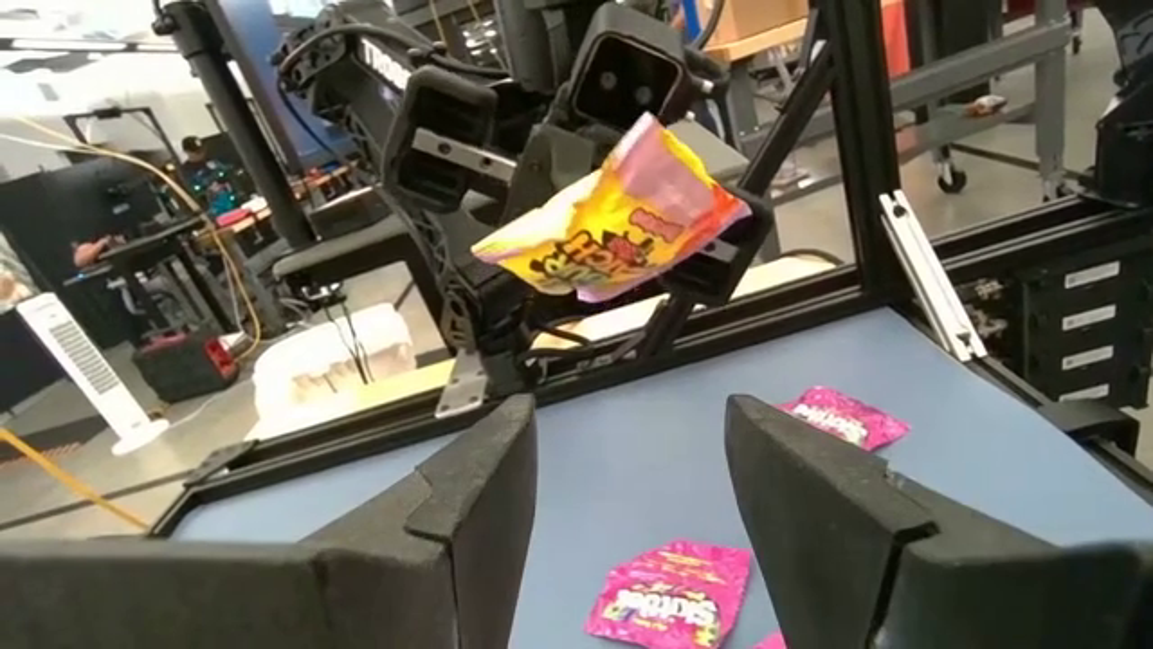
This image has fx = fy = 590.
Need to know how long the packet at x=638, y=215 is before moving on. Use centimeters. 6.8 cm
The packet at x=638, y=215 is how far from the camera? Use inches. 6.9 in
